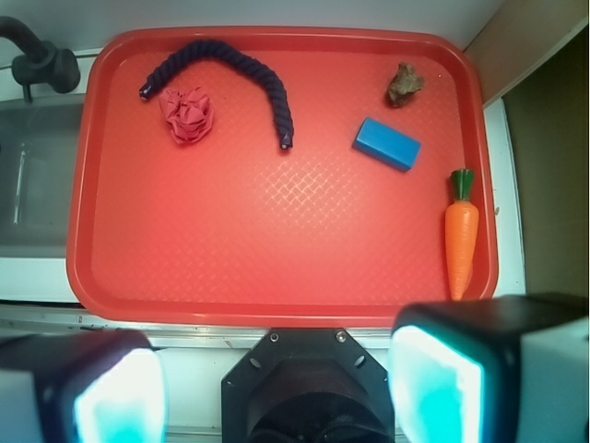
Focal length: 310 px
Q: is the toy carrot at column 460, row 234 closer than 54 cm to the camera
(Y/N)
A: Y.
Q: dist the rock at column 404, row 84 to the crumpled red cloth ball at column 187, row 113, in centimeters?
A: 21.4
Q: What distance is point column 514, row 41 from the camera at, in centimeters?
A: 25.2
